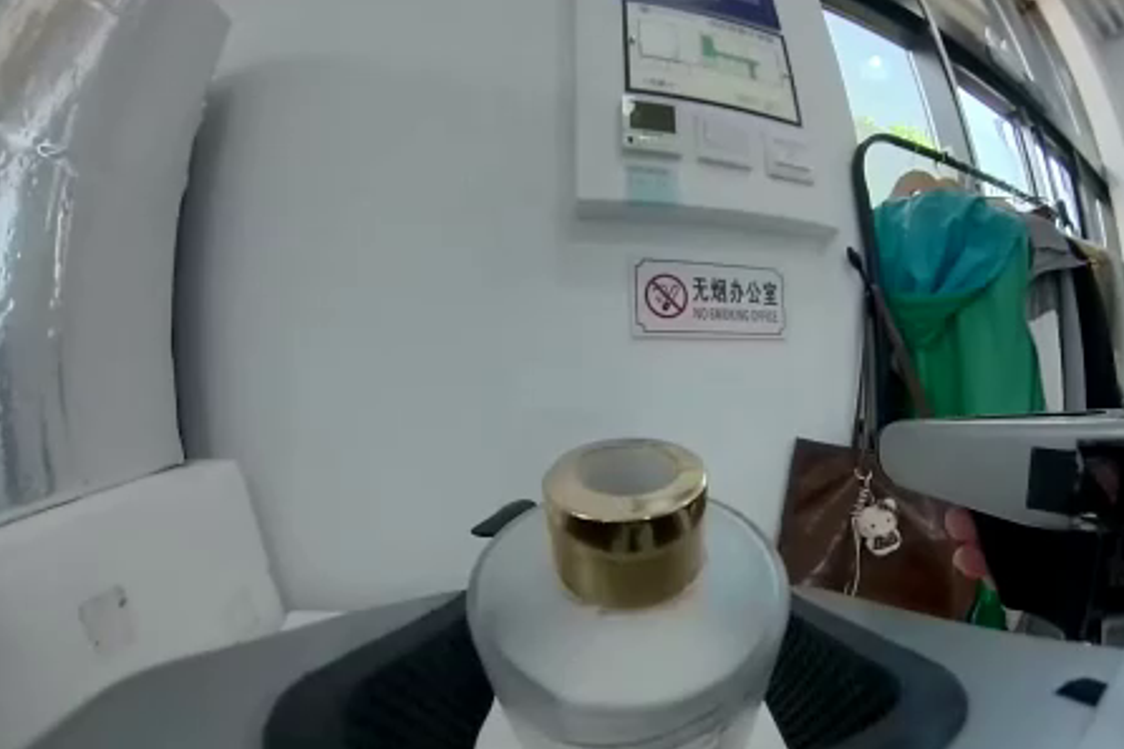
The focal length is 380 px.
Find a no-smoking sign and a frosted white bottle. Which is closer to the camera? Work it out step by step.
No-smoking sign: pixel (711, 301), depth ≈ 54.0 cm
Frosted white bottle: pixel (628, 659), depth ≈ 7.1 cm
Compare the depths: 7.1 < 54.0
Closer to the camera: frosted white bottle
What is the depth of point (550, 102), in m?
0.459
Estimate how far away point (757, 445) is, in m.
0.566
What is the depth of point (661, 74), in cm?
45.1
